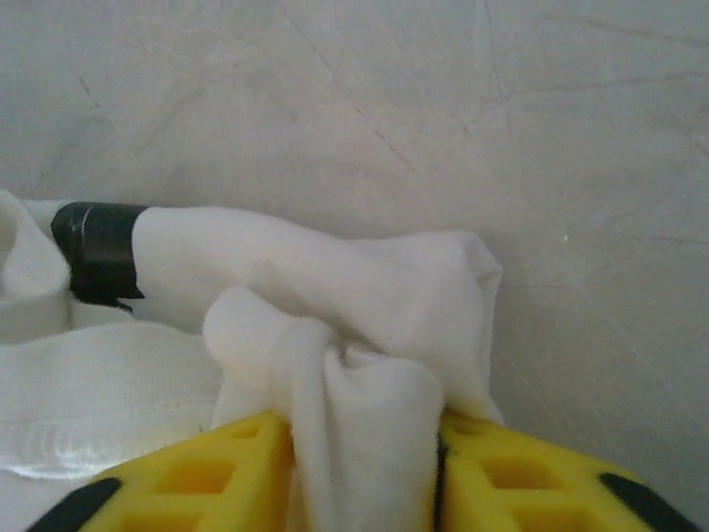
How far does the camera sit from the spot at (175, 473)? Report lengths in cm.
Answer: About 7 centimeters
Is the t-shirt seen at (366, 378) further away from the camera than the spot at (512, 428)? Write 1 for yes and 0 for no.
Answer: 0
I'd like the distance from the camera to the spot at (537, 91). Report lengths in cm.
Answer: About 9 centimeters
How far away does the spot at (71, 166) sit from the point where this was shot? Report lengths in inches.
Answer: About 7 inches
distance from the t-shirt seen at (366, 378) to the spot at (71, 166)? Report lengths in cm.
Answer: About 17 centimeters
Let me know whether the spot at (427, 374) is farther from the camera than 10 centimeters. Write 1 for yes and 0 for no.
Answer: 0
